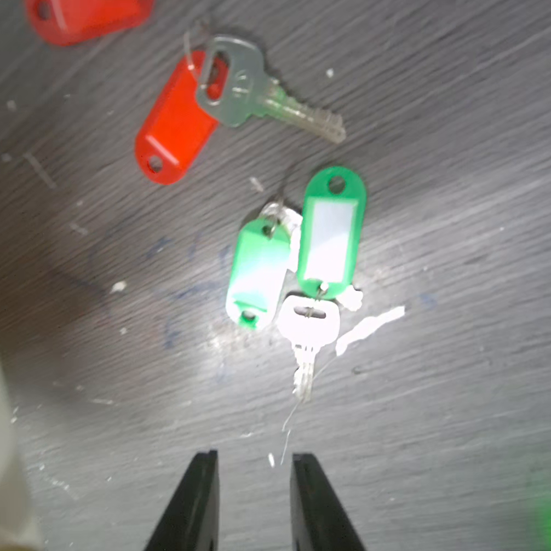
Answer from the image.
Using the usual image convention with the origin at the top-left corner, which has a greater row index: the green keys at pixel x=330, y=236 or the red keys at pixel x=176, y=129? the green keys
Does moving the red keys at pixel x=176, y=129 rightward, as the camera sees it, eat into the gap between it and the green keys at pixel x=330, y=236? yes
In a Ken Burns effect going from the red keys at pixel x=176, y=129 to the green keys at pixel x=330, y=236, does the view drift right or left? right
